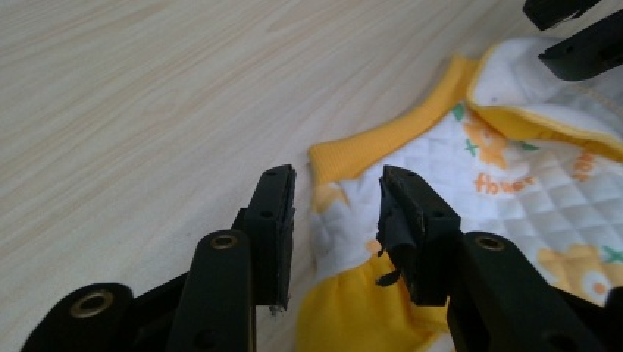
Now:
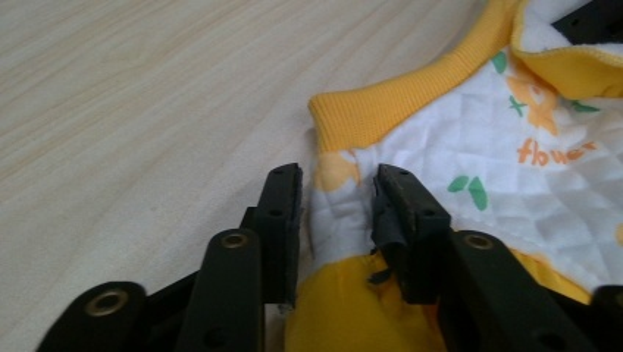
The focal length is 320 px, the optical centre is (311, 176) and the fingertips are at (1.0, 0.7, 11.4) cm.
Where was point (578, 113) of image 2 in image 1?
[524, 150]
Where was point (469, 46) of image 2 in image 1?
[434, 99]
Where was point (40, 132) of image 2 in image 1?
[101, 171]
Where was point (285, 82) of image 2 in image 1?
[289, 131]
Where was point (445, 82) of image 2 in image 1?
[415, 129]
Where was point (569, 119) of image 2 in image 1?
[517, 155]
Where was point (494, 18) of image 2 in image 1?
[454, 77]
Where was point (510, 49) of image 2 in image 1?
[466, 101]
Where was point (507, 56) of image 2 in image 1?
[464, 107]
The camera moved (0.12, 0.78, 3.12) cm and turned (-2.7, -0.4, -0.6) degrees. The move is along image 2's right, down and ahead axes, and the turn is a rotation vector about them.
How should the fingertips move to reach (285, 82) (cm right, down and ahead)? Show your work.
Same point in image 1: (289, 131)
Lens distortion: small
Without the rotation = (289, 131) rotated by (2.7, 0.4, 0.6) degrees = (292, 115)
Disparity in y = 115 - 82 = 33 px
Pixels from centre = 115 - 176 = -61 px
Depth = (focal length × move down - pixels from centre × move ahead) / disparity = (320 × 0.78 - (-61) × 3.12) / 33 = (249.6 - (-190.32)) / 33 = 439.92 / 33 = 13.3 cm
Right of the camera = (x - centre x) × depth / focal length = (285 - 311) × 13.3 / 320 = -1.1 cm
Down from the camera = (y - centre y) × depth / focal length = (82 - 176) × 13.3 / 320 = -3.9 cm
Offset = (right, down, depth) - fingertips = (-1.1, -3.9, 13.3) - (1.0, 0.7, 11.4) = (-2.1, -4.6, 1.9) cm
Between the fingers? no
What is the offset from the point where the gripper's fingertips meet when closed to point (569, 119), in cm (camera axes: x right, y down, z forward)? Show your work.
Same point in image 1: (517, 155)
Lens distortion: small
Without the rotation = (517, 155) rotated by (2.7, 0.4, 0.6) degrees = (521, 142)
Disparity in x = 521 - 569 = -48 px
Pixels from centre = 521 - 311 = 210 px
Depth = (focal length × move right - pixels from centre × move ahead) / disparity = (320 × 0.12 - 210 × 3.12) / (-48) = (38.4 - 655.2) / (-48) = -616.8 / (-48) = 12.8 cm
Right of the camera = (x - centre x) × depth / focal length = (569 - 311) × 12.8 / 320 = 10.3 cm
Down from the camera = (y - centre y) × depth / focal length = (119 - 176) × 12.8 / 320 = -2.3 cm
Offset = (right, down, depth) - fingertips = (10.3, -2.3, 12.8) - (1.0, 0.7, 11.4) = (9.3, -3.0, 1.4) cm
Between the fingers? no
